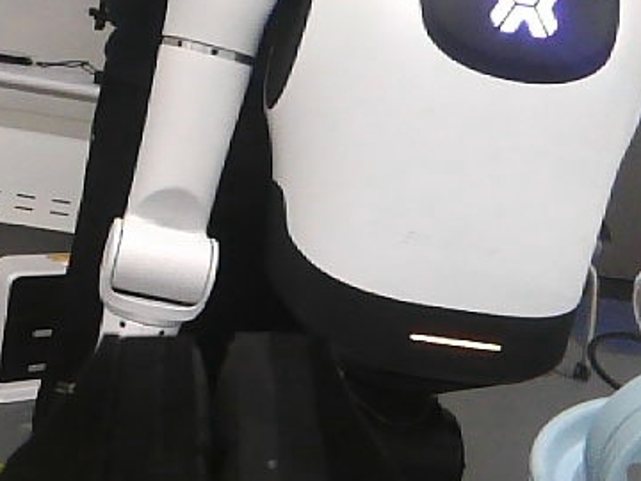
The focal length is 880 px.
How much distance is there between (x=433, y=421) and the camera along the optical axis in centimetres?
84.7

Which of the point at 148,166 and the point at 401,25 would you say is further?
the point at 148,166

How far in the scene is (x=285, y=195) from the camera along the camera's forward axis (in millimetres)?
764

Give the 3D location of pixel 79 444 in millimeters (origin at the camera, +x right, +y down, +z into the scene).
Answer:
(-26, 22, 93)

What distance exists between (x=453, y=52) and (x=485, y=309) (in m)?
0.20

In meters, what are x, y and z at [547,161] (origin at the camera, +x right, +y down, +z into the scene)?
(0.173, -0.063, 0.707)

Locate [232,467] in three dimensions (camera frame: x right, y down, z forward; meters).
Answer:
(-0.009, 0.023, 0.093)

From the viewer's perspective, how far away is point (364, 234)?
0.70m

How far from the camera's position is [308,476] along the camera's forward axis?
93 millimetres

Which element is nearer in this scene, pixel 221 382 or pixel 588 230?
pixel 221 382

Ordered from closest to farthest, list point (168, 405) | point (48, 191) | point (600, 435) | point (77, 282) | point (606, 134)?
point (168, 405)
point (600, 435)
point (606, 134)
point (77, 282)
point (48, 191)

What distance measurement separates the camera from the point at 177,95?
2.397ft

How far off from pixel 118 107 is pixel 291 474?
88.3cm

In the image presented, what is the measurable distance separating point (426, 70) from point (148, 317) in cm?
30.9

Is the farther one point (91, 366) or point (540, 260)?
point (540, 260)

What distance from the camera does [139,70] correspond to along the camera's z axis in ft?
3.02

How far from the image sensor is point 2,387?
2.06 metres

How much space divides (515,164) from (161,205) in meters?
0.29

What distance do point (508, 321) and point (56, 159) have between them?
1.79 metres

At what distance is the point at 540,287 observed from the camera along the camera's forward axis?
73.2cm

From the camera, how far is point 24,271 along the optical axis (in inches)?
79.39

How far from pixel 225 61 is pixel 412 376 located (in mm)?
301

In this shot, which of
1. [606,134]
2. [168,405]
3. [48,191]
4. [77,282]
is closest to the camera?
[168,405]
